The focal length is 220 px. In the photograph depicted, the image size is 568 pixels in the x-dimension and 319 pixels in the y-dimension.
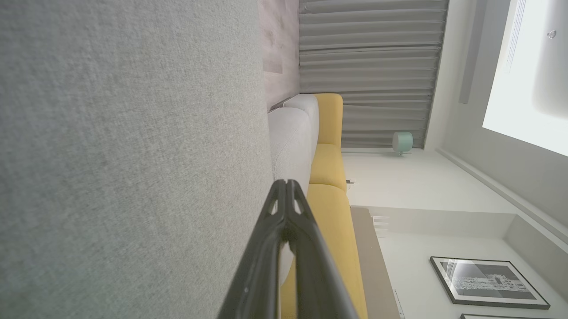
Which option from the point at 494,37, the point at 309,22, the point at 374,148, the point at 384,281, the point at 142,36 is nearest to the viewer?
the point at 142,36

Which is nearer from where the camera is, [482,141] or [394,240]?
[394,240]

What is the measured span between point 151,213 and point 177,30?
0.417 feet

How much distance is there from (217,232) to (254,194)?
0.347ft

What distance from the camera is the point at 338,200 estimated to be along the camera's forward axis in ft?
5.17

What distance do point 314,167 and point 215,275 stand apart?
1934 mm

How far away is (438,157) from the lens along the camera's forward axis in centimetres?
324.1

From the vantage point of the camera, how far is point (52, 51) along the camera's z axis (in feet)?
0.27

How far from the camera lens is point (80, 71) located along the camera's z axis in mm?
93

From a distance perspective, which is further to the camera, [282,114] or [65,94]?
[282,114]

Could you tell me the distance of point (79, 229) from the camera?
0.319 ft

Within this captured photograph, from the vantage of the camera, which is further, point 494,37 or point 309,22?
point 309,22

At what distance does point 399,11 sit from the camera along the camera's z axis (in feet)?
9.60

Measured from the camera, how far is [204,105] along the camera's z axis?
0.598 feet

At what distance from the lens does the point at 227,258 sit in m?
0.23

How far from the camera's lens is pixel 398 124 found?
3.48 m

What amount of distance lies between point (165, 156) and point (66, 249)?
0.07m

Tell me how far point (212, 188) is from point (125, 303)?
0.333ft

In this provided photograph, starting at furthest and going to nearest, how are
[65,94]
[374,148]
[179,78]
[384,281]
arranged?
[374,148] > [384,281] > [179,78] > [65,94]

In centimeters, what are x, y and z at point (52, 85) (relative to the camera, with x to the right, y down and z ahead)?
(-9.6, -3.5, 8.4)

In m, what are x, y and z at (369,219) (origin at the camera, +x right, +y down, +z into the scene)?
(0.723, 0.418, 1.845)

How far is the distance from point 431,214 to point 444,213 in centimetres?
11.3

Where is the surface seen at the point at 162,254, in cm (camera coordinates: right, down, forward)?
(-8.2, 5.6, 14.5)
